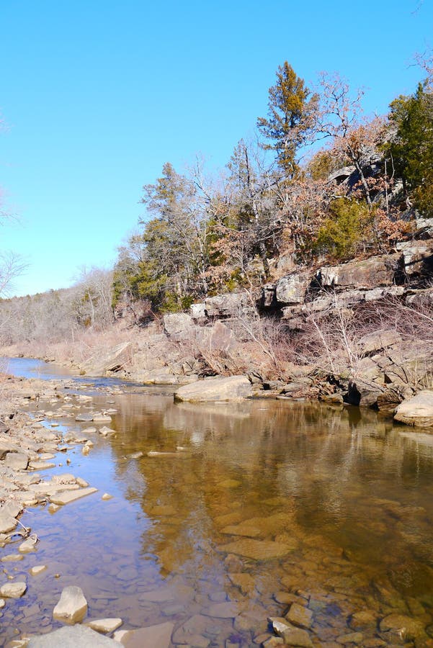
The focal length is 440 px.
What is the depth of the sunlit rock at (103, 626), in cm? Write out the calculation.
Opposite edges: (84, 623), (122, 622)
Physical span ≈ 33.6 cm
Apparent span = √((122 − 84)² + (623 − 622)²) = 38 px
Depth = focal length × physical span ÷ apparent span = 440 × 33.6 ÷ 38 = 389.1 cm
